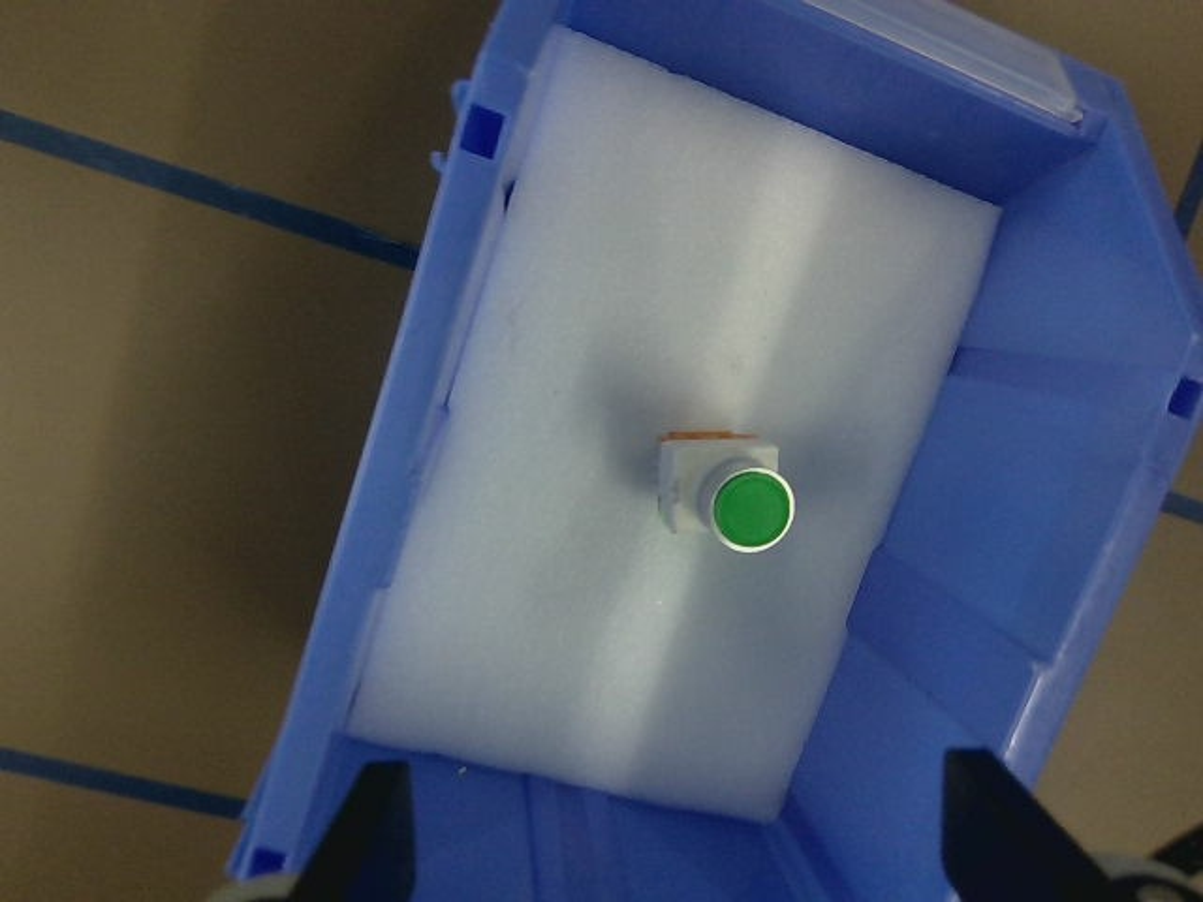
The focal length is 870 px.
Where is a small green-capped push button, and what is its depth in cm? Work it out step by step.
Location: (737, 498)
Opposite edges: (711, 510), (794, 510)
Apparent span = 794 - 711 = 83 px
True span ≈ 3.2 cm
Depth = focal length · true span / apparent span = 870 · 3.2 / 83 = 33.5 cm
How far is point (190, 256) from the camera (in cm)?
35.8
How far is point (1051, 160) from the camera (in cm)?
34.1
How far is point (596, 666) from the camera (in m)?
0.394
